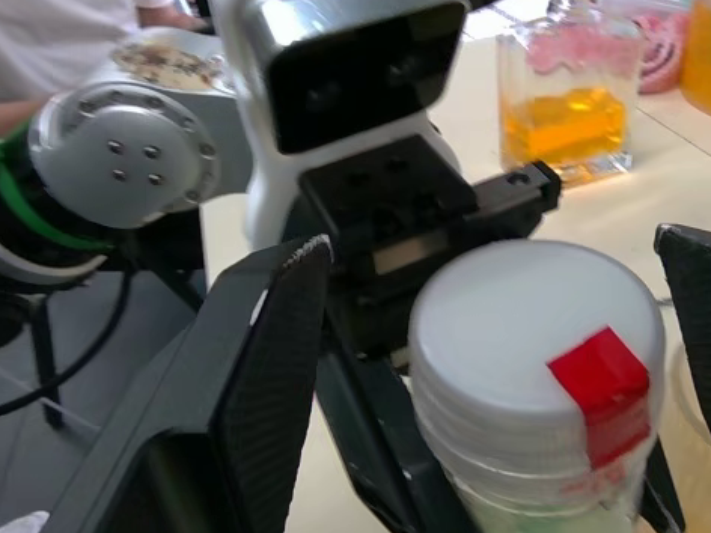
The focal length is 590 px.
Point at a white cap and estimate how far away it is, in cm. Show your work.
Location: (520, 303)
Edge pixels: (537, 241), (537, 502)
Size in pixels = 502 - 241 = 261 px
Actual size ~ 3.9 cm
Distance = focal length * actual size / size in pixels = 590 * 3.9 / 261 = 8.8 cm
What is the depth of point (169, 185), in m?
0.22
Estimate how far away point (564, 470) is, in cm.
8.0
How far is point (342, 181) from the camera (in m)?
0.14
